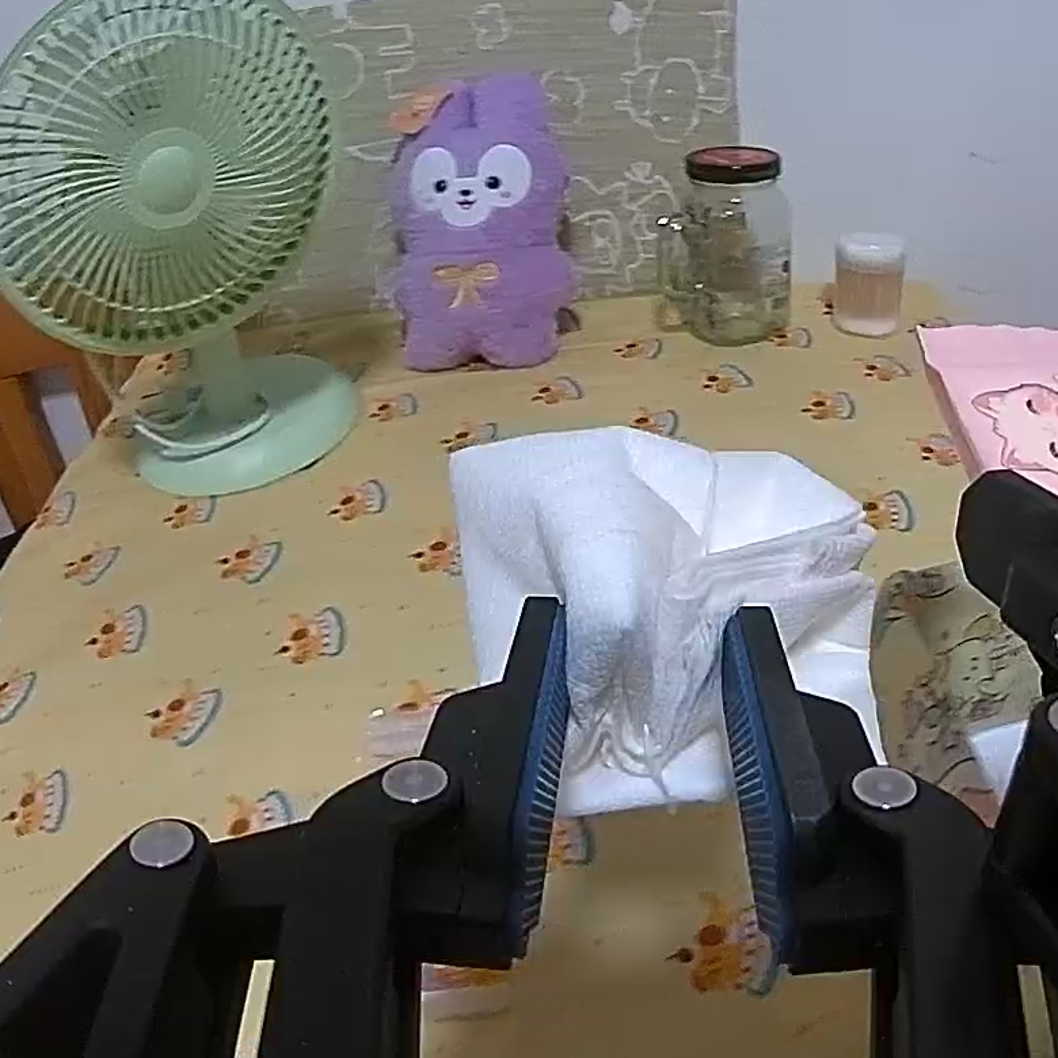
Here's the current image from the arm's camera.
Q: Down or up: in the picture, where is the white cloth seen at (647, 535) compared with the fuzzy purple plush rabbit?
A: Down
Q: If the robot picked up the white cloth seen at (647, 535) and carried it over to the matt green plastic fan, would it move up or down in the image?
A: Up
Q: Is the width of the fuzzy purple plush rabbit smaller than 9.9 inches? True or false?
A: True
